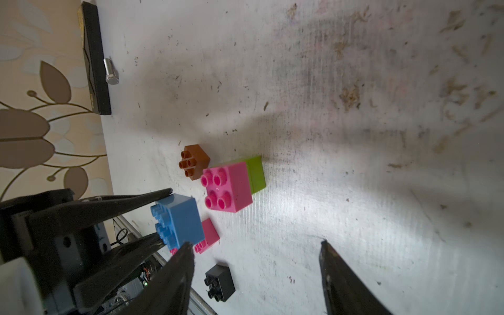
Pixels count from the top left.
Given the small blue brick located at 179,227 and the pink lego brick located at 226,183, the object closer to the gripper's fingertips is the pink lego brick.
Along the image's vertical axis, the lime green lego block located at 254,162 is displaced from the small blue brick located at 179,227 in this direction: up.
